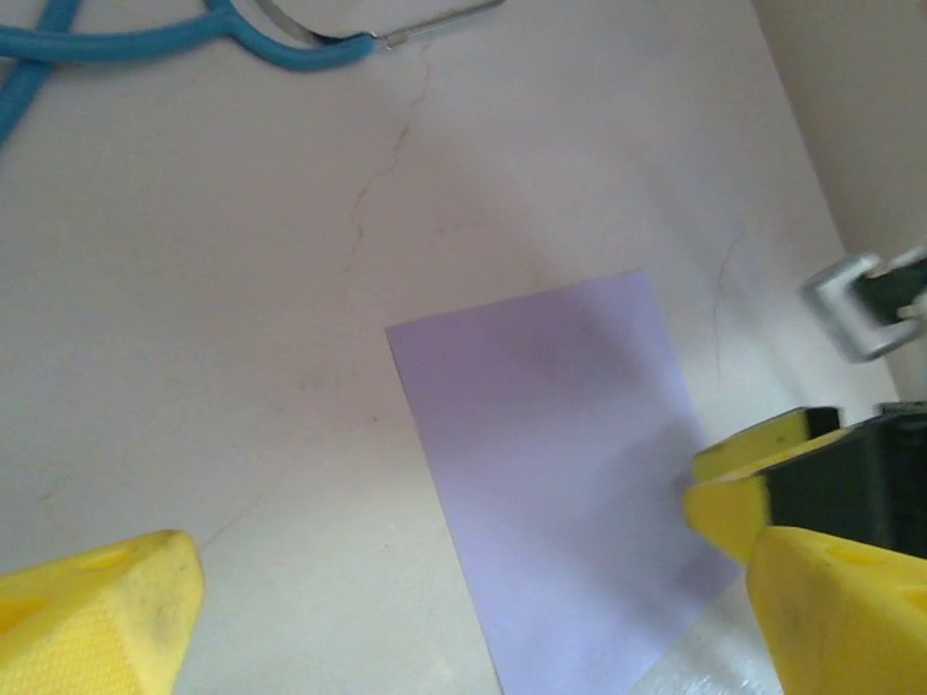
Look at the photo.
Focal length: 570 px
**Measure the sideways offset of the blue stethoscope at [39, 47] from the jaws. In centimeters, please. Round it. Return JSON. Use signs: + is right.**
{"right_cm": -14}

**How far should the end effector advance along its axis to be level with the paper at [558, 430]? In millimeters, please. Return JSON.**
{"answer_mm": 170}

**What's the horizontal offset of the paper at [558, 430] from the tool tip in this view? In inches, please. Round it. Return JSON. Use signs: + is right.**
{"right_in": 2}

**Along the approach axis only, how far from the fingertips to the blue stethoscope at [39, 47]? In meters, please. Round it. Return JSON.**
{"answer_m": 0.13}

